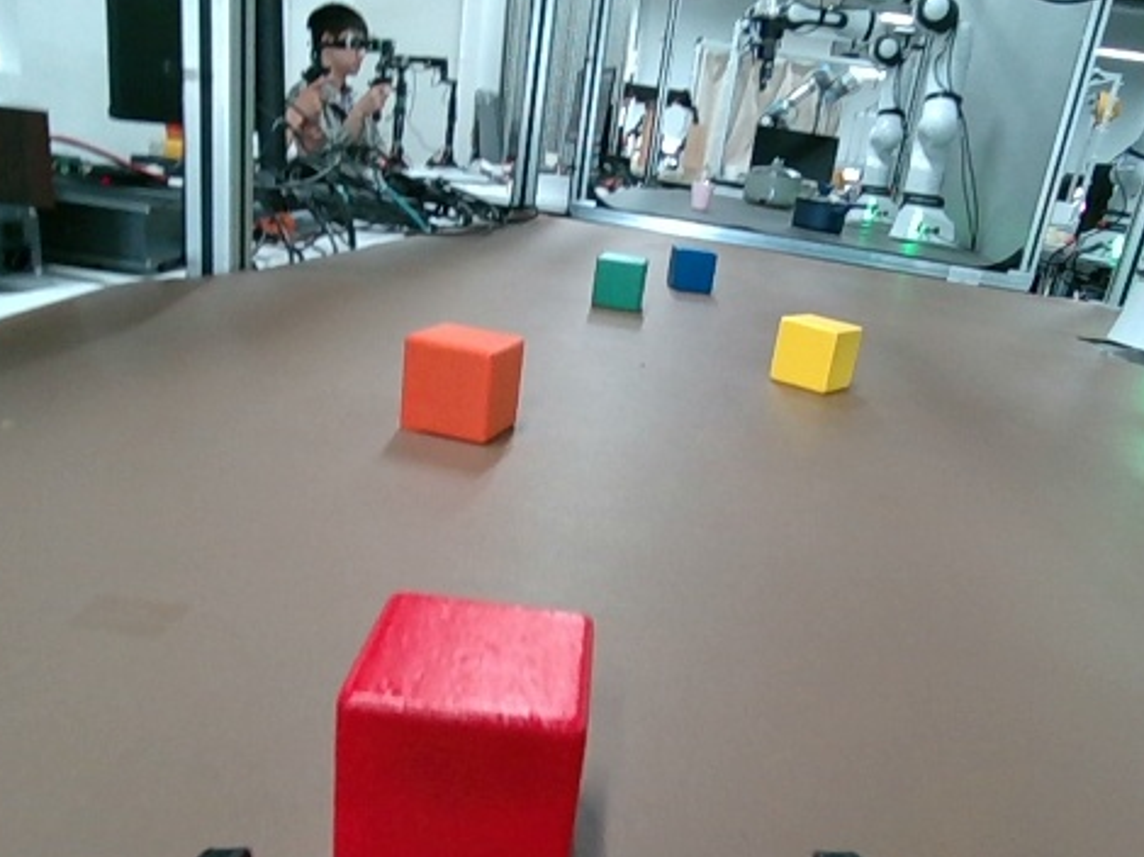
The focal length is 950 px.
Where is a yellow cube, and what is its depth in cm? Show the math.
Position in the image: (816, 349)
Edges: (777, 344), (855, 362)
Size in the image = √((855 - 777)² + (362 - 344)²) = 80 px
True size ≈ 6.2 cm
Distance = focal length × true size / size in the image = 950 × 6.2 / 80 = 73.6 cm
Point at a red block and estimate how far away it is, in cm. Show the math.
Position in the image: (466, 695)
Edges: (336, 739), (580, 768)
Size in the image = √((580 - 336)² + (768 - 739)²) = 246 px
True size ≈ 4.8 cm
Distance = focal length × true size / size in the image = 950 × 4.8 / 246 = 18.5 cm
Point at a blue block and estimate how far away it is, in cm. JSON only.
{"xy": [692, 269], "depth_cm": 117.4}
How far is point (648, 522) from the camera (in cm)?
41.9
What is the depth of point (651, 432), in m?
0.552
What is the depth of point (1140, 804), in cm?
26.5
